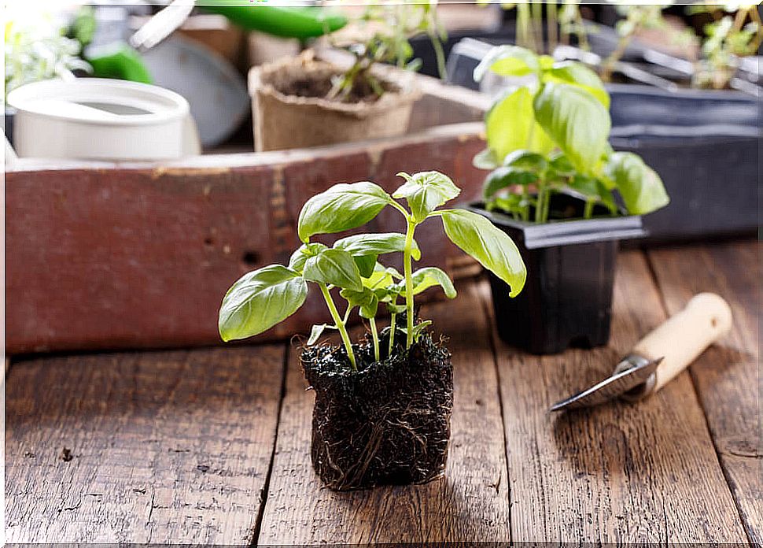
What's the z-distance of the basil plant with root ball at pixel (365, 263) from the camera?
Approx. 31.0 inches
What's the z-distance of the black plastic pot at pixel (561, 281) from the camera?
Approx. 37.1 inches
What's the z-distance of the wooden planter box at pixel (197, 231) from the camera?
Approx. 37.2 inches
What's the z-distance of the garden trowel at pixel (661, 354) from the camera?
Approx. 36.5 inches
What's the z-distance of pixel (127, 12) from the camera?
Approx. 49.9 inches
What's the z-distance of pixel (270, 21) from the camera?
Approx. 44.2 inches
